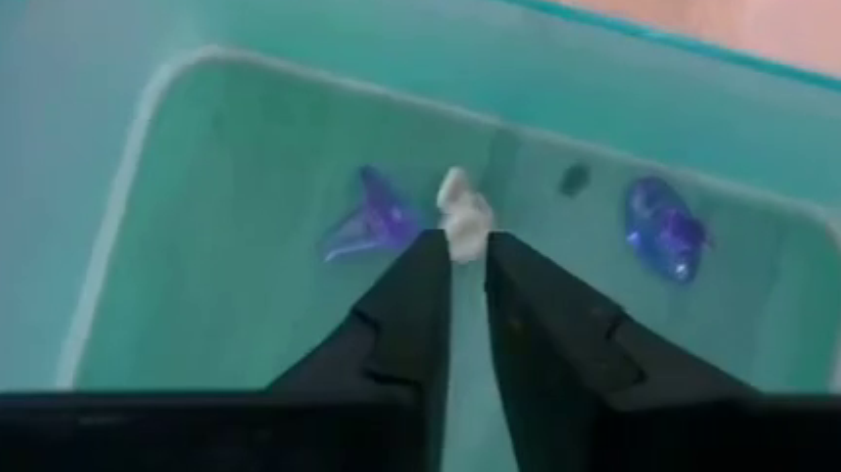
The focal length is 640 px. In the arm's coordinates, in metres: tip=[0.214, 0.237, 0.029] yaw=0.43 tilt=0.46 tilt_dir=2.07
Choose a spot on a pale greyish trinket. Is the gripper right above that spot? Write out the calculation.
Pale greyish trinket: at (459, 210)
Where the gripper would land: (461, 249)
Gap right in the image ≈ 0.000 m
Gap up in the image ≈ 0.009 m
Image right, in the arm's axes = (cos(yaw), sin(yaw)) = (cos(0.43), sin(0.43)) = (0.909, 0.417)
Image up, in the arm's axes = (-sin(yaw), cos(yaw)) = (-0.417, 0.909)
Move = gap right × image right + gap up × image up = 0.000 × (0.909, 0.417) + 0.009 × (-0.417, 0.909) = (-0.004, 0.008) m
Target = tip + move = (0.214, 0.237) + (-0.004, 0.008) = (0.210, 0.245) m
Length of the move = √((-0.004)² + 0.008²) = 0.009 m
Lined up (within 0.02 m)? 0.009 < 0.02, so yes
